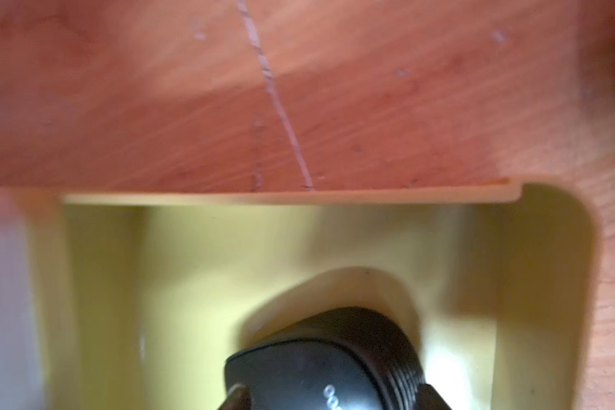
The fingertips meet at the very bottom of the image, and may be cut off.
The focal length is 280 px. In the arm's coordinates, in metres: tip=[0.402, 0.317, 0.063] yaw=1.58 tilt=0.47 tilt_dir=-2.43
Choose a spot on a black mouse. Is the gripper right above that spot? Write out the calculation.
Black mouse: pixel (333, 377)
Spot straight below the gripper: (348, 382)
Error right in the picture ≈ -0.006 m
Error up in the picture ≈ 0.000 m
Picture right, in the arm's axes = (cos(yaw), sin(yaw)) = (cos(1.58), sin(1.58)) = (-0.009, 1.000)
Picture up, in the arm's axes = (-sin(yaw), cos(yaw)) = (-1.000, -0.009)
Move = error right · picture right + error up · picture up = -0.006 · (-0.009, 1.000) + 0.000 · (-1.000, -0.009) = (0.000, -0.006) m
New position = tip + move = (0.402, 0.317) + (0.000, -0.006) = (0.402, 0.311) m
Length of the move = √(0.000² + (-0.006)²) = 0.006 m
Lined up (within 0.02 m)? 0.006 < 0.02, so yes
